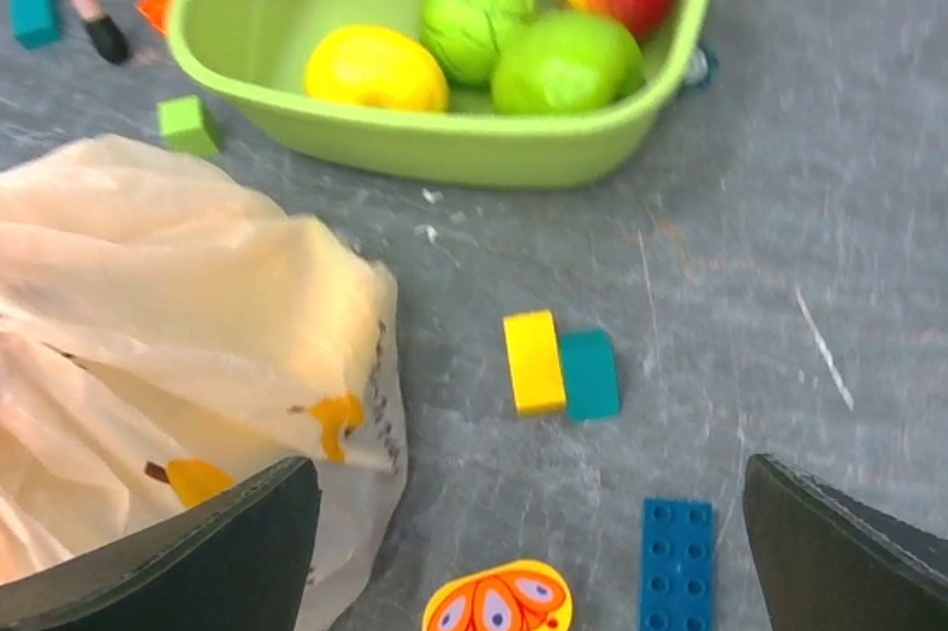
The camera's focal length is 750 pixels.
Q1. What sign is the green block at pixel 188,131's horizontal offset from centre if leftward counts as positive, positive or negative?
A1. Positive

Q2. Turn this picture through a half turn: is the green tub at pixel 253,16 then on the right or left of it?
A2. Right

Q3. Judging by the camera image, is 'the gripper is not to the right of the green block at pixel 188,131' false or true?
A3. False

